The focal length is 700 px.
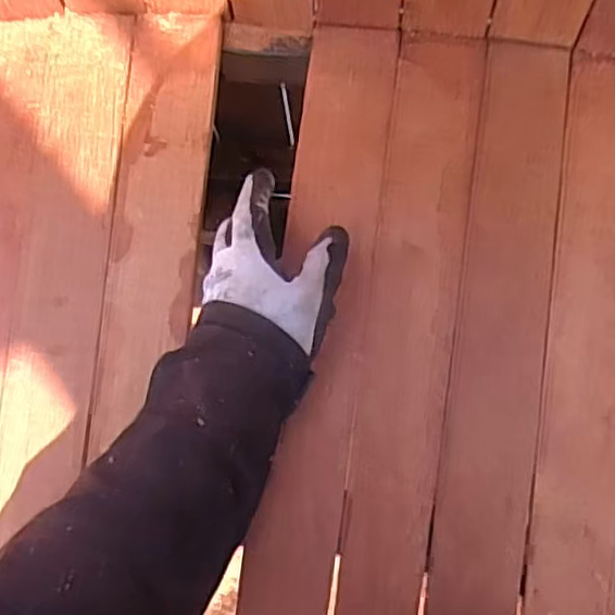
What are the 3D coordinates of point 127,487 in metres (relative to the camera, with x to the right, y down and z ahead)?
(-0.090, 0.090, 0.352)

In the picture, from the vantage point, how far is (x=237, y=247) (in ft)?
1.464

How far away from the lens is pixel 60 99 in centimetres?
53.5

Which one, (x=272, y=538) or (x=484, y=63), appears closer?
(x=272, y=538)

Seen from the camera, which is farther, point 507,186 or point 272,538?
point 507,186

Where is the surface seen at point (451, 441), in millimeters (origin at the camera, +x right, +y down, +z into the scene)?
(90, 83, 434)

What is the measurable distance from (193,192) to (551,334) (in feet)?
0.855

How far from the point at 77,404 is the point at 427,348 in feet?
0.754

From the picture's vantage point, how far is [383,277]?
47.1cm

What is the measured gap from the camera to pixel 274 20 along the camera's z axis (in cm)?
54.5

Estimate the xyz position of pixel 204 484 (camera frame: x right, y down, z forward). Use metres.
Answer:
(-0.054, 0.094, 0.373)

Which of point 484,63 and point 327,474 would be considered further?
point 484,63

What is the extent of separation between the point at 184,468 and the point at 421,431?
15.3 cm

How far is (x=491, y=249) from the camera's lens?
47.4 centimetres

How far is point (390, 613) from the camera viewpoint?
0.403 metres

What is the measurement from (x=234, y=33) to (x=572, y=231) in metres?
0.296

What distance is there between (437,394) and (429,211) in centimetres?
12.9

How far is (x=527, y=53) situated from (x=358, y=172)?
158 millimetres

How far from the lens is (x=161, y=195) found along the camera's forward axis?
501mm

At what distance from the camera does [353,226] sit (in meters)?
0.484

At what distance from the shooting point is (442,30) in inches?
20.88

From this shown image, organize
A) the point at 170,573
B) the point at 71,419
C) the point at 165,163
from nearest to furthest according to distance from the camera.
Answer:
the point at 170,573 → the point at 71,419 → the point at 165,163

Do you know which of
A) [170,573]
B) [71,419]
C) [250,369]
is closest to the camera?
[170,573]
